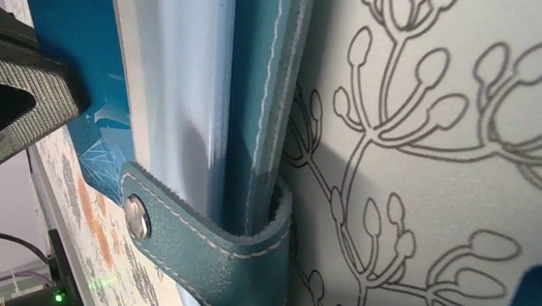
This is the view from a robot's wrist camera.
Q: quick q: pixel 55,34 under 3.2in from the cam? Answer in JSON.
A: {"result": false}
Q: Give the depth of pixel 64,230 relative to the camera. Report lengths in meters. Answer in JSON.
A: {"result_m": 0.44}
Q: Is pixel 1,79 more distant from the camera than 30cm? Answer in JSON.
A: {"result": false}
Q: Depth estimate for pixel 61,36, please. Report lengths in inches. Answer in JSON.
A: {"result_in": 5}
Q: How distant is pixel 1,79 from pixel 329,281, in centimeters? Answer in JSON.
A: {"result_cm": 11}
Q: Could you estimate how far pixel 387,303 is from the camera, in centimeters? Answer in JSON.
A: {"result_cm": 7}
